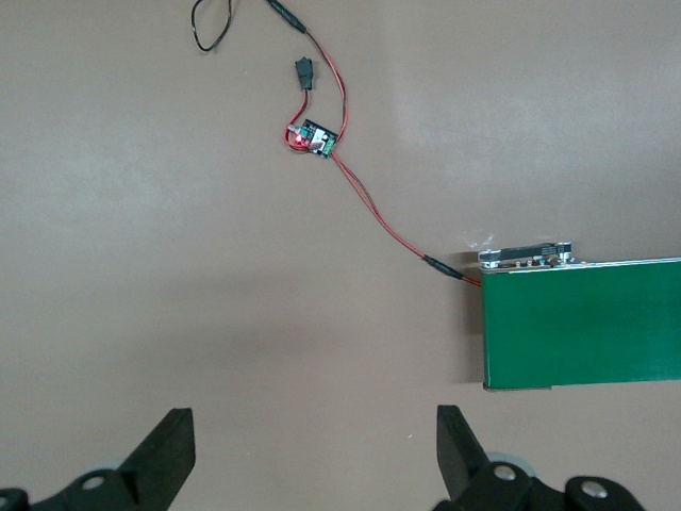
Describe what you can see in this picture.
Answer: A small circuit board wired with red and black cables lies on a plain greyish-beige surface, with a green rectangular object at the right and two black gripper fingers at the bottom.
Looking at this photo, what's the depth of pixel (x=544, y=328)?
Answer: 0.50 m
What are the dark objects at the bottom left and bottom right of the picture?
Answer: Your gripper's fingers
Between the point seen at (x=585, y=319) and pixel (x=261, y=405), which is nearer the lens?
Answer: the point seen at (x=585, y=319)
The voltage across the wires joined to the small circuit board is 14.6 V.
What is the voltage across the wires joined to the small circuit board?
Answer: The voltage across those wires are 14.6 V.
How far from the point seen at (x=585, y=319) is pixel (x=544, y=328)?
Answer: 0.05 m
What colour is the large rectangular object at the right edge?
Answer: Green
